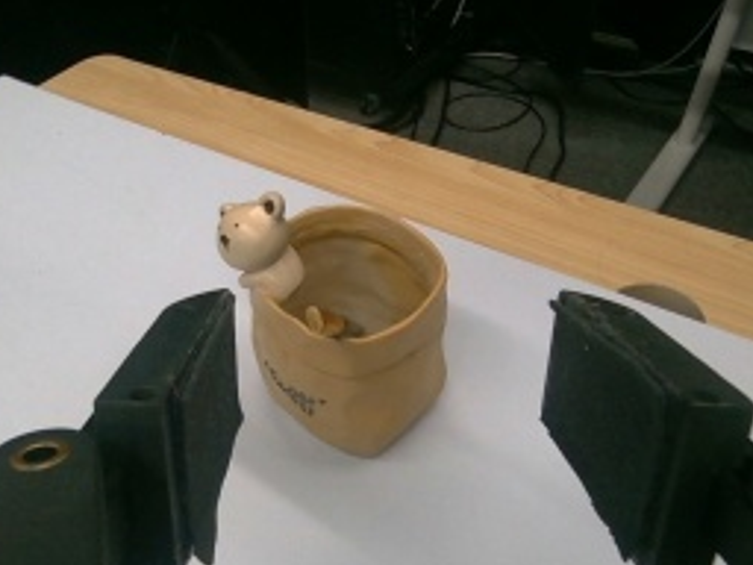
Q: Is the tan cup's width bigger than 1 inch?
A. Yes
B. No
A: A. Yes
Q: Where along the depth axis is the tan cup, counting from the camera?
A. 15 inches
B. 9 inches
C. 24 inches
A: B. 9 inches
